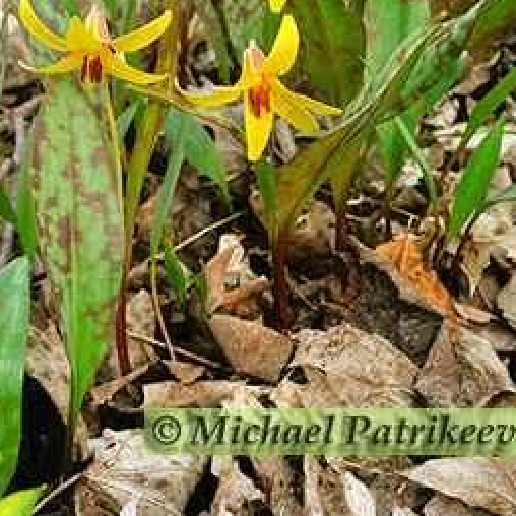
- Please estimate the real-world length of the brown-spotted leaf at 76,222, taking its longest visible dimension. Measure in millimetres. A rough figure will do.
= 124
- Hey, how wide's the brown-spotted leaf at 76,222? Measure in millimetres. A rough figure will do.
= 29
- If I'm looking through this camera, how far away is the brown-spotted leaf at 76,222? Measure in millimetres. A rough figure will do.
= 336
